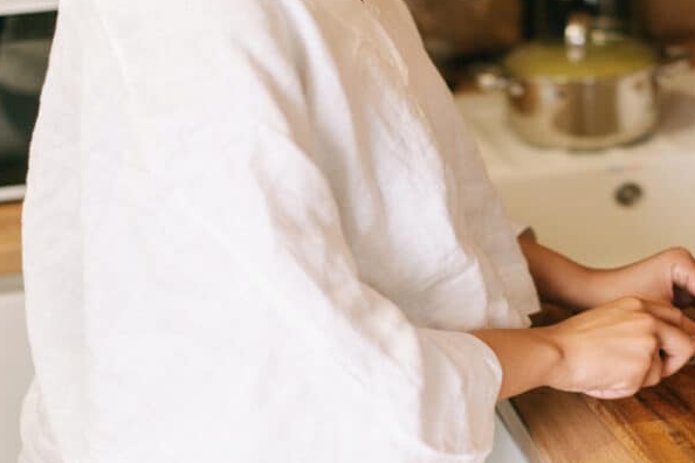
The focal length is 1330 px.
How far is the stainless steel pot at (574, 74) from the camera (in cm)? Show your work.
Endpoints: (492, 81), (658, 82)
True size: about 21.3 cm
Size in the image = sqrt((658 - 492)^2 + (82 - 81)^2) = 166 px
Distance = focal length * true size / size in the image = 1330 * 21.3 / 166 = 170.7 cm
